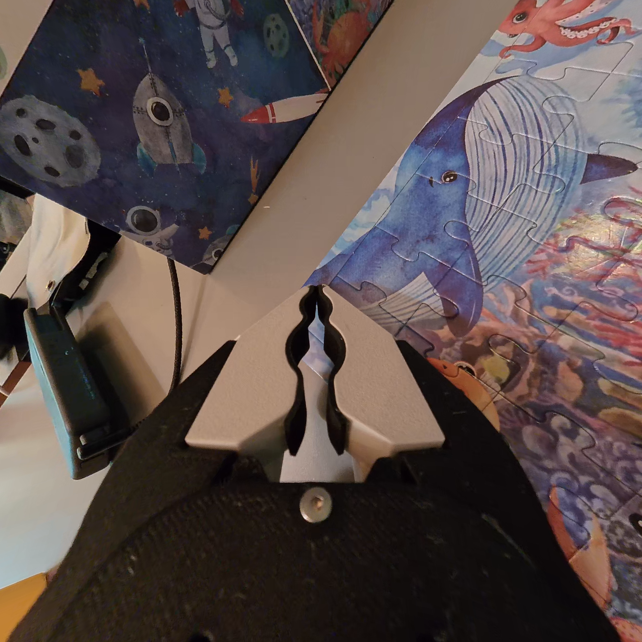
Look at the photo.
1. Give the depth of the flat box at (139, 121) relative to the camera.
0.130 m.
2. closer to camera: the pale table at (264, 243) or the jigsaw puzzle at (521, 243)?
The jigsaw puzzle.
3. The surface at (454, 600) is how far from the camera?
0.040 m.
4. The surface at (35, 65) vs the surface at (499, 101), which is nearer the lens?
The surface at (35, 65).
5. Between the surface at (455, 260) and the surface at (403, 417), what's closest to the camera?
The surface at (403, 417).
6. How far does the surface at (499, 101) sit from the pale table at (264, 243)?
0.147 m.
